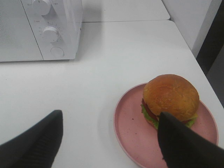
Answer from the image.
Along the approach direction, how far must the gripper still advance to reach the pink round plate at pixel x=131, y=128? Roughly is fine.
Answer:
20 centimetres in the pointing direction.
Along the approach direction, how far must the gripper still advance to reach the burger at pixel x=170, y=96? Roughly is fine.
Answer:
17 centimetres in the pointing direction.
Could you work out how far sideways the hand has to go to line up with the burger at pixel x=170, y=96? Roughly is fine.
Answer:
Estimate: 10 centimetres right.
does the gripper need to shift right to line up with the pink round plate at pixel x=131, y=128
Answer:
yes
